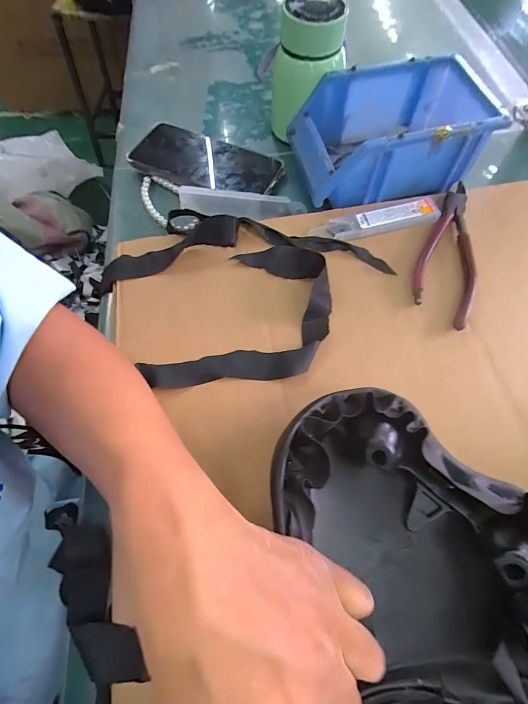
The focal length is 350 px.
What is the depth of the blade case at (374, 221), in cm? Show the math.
Opposite edges: (308, 235), (438, 206)
True size parallel to the image plane ≈ 12.8 cm
Size in the image = √((438 - 308)² + (235 - 206)²) = 133 px
Depth = focal length · true size / size in the image = 350 · 12.8 / 133 = 33.7 cm
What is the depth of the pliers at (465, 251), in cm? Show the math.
Opposite edges: (461, 182), (458, 330)
True size parallel to the image plane ≈ 13.8 cm
Size in the image = √((461 - 458)² + (330 - 182)²) = 148 px
Depth = focal length · true size / size in the image = 350 · 13.8 / 148 = 32.6 cm
